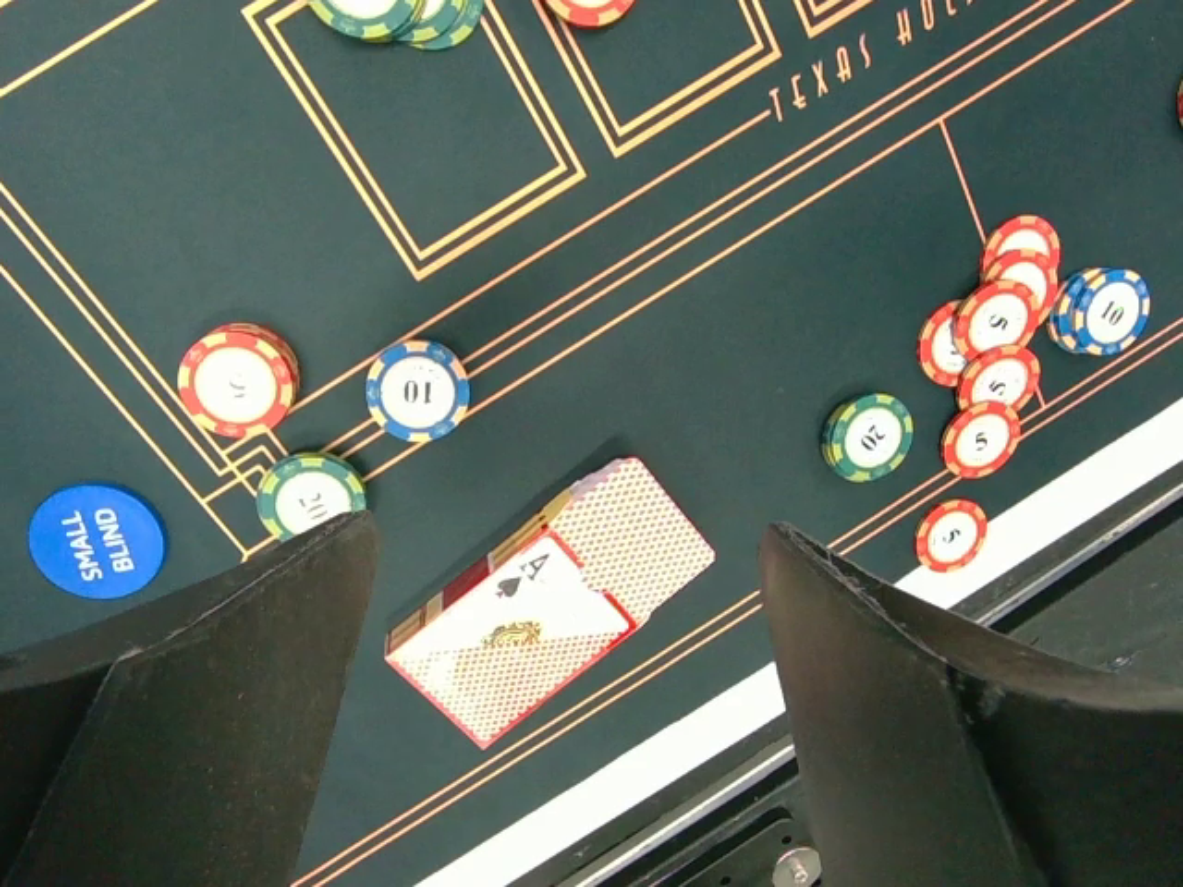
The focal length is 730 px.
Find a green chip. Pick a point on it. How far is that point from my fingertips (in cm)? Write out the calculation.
Where the fingertips would meet: at (563, 535), depth ≈ 14.9 cm
Green chip: at (309, 488), depth ≈ 28.3 cm
Ahead = object depth − fingertip depth = 28.3 − 14.9 = 13.4 cm
Right of the fingertips ≈ -10.4 cm
Down from the fingertips ≈ -0.3 cm
Straight-line distance = √(ahead² + right² + down²) = √(13.4² + (-10.4)² + (-0.3)²) = 17.0 cm
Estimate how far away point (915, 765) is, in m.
0.077
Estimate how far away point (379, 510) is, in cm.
30.8
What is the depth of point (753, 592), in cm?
35.4
